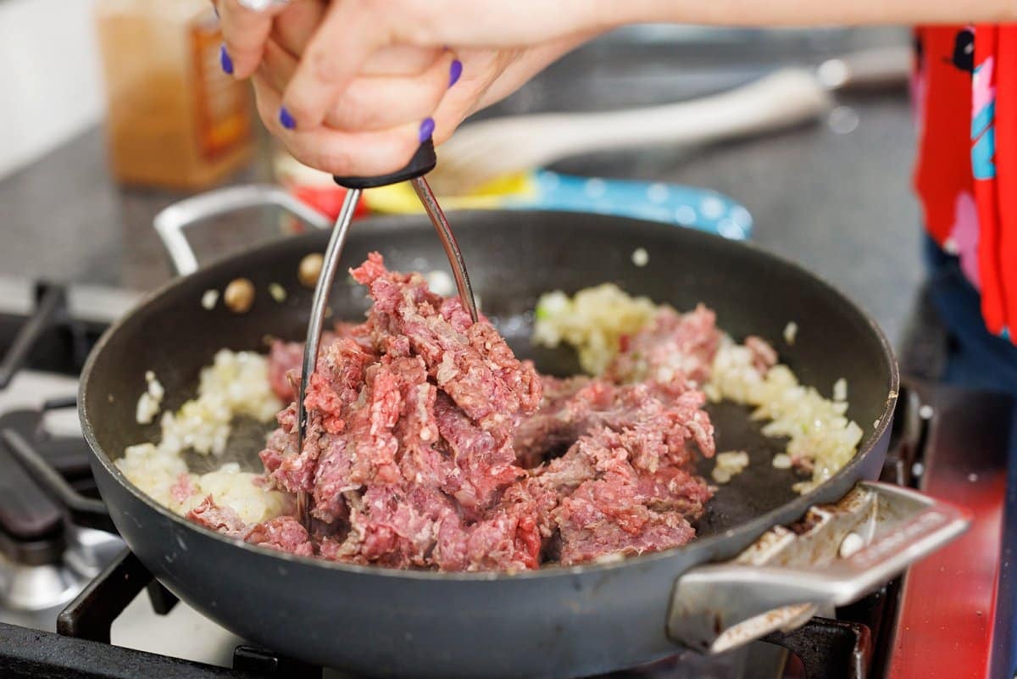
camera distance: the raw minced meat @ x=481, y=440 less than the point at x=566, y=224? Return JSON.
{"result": true}
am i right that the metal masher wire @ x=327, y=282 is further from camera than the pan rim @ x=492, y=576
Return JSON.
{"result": true}
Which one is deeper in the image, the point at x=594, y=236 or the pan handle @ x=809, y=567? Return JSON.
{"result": "point at x=594, y=236"}
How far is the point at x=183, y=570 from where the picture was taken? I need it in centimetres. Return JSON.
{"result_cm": 53.3}
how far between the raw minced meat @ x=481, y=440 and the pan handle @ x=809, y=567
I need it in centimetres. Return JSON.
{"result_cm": 13.5}
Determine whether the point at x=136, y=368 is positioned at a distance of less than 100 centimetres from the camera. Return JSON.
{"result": true}
